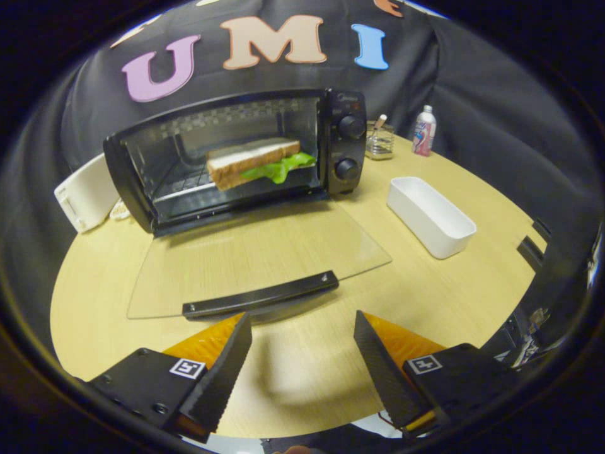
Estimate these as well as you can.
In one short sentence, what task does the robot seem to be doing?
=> It seems to be using a small oven to heat or handle food.
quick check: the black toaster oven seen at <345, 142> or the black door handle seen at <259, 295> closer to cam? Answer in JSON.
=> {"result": "black door handle"}
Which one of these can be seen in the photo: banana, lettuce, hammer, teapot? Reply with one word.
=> Lettuce
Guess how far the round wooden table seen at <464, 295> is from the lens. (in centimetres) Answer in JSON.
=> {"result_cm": 18.4}
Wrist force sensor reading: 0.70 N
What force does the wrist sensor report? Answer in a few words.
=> 0.70 N
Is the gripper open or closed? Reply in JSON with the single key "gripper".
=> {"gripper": "open"}
